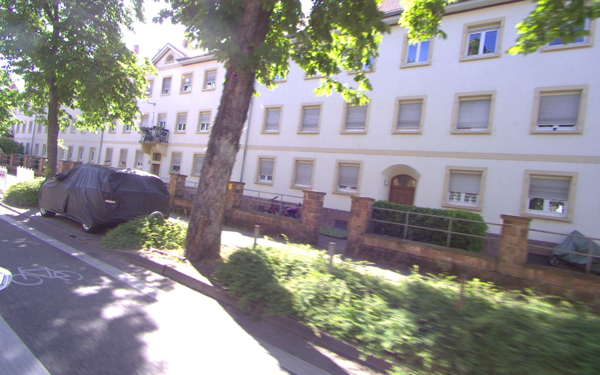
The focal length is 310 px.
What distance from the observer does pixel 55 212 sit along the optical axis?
8.67 meters

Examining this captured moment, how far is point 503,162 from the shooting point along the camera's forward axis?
12.0 m

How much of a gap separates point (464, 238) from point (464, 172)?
611 cm

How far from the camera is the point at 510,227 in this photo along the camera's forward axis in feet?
22.2

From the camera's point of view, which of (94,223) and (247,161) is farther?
(247,161)

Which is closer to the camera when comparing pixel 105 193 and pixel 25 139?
pixel 105 193

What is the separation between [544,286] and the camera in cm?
630

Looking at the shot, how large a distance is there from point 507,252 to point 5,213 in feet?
44.1

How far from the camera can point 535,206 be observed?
11.8 metres

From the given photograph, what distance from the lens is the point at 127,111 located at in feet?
34.7

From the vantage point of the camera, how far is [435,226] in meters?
8.18

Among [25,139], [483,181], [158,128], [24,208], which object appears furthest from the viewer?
[25,139]

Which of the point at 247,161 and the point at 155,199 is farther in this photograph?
the point at 247,161

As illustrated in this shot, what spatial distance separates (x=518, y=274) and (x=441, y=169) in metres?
7.26

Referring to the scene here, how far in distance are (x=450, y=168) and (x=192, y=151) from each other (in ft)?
57.0

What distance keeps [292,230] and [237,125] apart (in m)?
4.73

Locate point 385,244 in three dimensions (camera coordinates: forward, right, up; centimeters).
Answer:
(819, 222, -124)

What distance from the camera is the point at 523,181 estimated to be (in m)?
11.6

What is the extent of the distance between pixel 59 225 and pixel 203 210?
5119 mm

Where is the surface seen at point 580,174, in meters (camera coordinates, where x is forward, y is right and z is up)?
(10.72, 9.72, 0.70)

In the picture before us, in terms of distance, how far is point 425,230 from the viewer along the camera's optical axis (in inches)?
326

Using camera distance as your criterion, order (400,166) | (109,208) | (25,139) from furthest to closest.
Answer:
(25,139) → (400,166) → (109,208)

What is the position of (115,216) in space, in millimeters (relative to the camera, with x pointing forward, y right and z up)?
(7285, -4383, -456)
